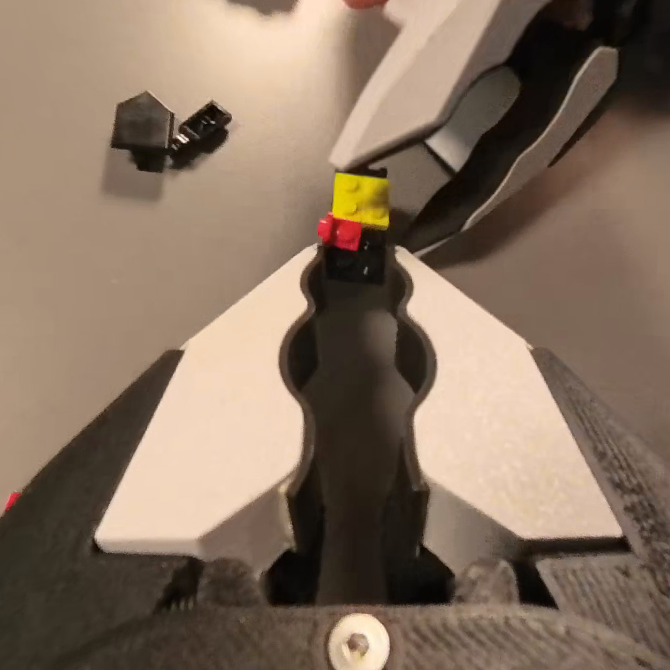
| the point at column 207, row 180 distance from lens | 6.2 in. |
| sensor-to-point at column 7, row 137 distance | 5.6 in. |
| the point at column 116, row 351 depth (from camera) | 5.3 in. |
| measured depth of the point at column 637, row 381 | 7.4 in. |
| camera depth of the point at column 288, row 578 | 5.3 in. |
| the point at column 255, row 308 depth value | 4.2 in. |
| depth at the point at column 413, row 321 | 4.0 in. |
